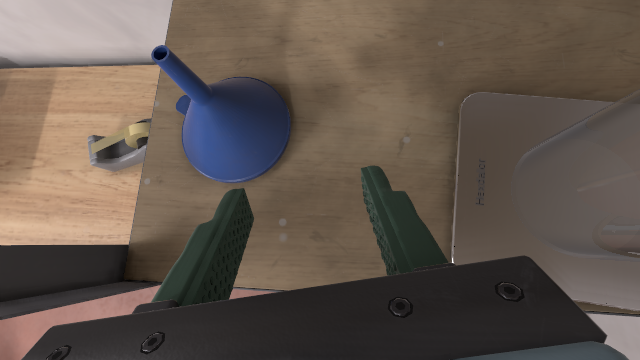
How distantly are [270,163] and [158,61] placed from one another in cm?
12.8

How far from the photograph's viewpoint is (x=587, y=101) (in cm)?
25.1

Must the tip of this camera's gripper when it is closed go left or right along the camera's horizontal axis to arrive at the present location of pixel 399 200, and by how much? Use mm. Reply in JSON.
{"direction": "right", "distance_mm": 38}

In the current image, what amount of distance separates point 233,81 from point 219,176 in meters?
0.091

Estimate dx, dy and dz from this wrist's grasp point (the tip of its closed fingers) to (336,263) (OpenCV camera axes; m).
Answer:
(0.023, 0.069, 0.110)

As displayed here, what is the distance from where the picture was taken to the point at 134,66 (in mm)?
615

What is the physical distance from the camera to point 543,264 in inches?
8.98

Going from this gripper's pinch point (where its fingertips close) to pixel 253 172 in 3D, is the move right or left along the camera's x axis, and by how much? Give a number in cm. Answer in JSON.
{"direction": "left", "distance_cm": 5.7}

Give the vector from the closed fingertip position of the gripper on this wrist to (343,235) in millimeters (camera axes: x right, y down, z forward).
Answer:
(29, 44, 115)

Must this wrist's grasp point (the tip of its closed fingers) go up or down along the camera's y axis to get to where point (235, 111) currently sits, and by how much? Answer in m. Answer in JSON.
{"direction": "up", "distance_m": 0.066}

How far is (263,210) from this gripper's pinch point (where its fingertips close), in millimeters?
138

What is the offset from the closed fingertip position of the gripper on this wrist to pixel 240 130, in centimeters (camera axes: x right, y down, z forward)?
(-6.2, -5.1, 10.0)

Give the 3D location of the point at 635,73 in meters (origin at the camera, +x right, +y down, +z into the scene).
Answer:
(0.295, -0.100, 0.270)

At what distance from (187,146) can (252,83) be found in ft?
0.292

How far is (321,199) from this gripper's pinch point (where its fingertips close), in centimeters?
12.5

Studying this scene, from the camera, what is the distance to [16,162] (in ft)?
1.954

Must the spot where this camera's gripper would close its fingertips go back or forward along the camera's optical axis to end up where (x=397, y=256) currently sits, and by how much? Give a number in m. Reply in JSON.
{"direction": "back", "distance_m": 0.066}

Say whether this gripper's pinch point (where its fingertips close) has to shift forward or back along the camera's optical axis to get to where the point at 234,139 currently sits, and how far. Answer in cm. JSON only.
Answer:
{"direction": "forward", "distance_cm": 10.2}

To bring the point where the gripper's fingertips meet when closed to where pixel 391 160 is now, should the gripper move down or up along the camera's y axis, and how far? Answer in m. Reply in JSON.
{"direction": "up", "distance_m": 0.026}

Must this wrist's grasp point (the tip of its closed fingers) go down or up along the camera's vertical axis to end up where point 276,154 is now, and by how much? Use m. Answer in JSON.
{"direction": "up", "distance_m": 0.032}
